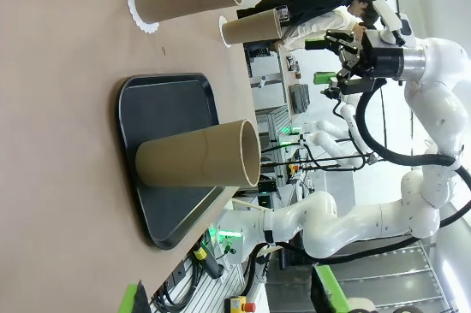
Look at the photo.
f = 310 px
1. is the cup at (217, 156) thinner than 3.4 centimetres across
No.
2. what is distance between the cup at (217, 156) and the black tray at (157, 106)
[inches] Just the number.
7
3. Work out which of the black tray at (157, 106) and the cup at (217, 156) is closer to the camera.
cup
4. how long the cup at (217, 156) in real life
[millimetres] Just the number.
171
